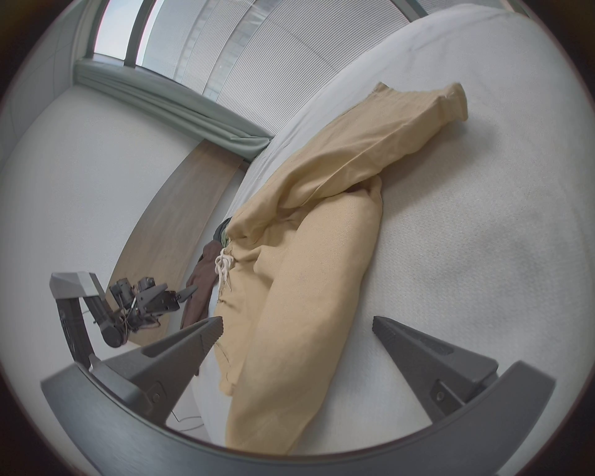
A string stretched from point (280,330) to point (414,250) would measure 93 mm.
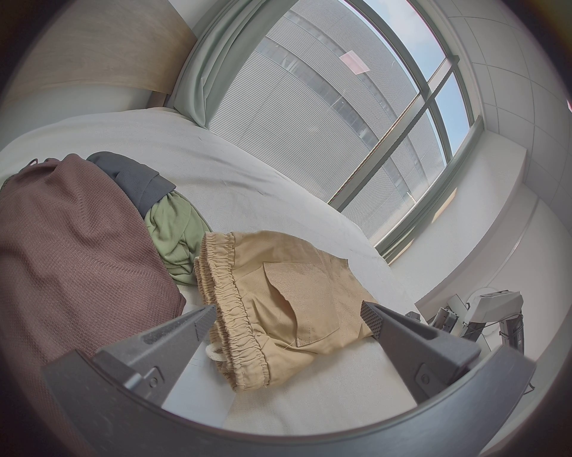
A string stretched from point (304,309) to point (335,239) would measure 536 mm.
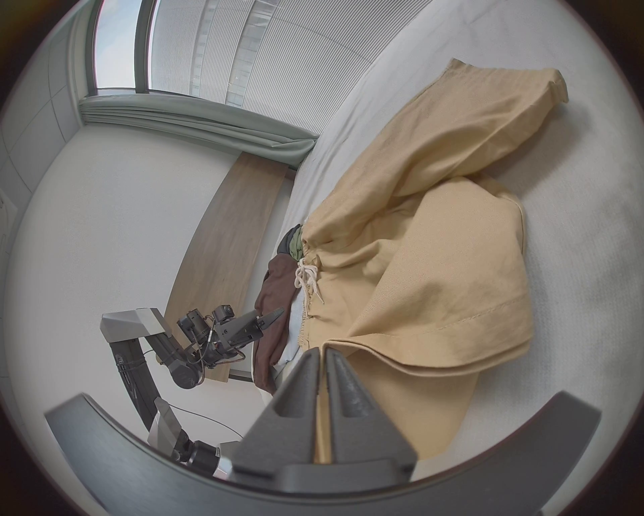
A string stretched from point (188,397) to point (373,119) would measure 1279 mm.
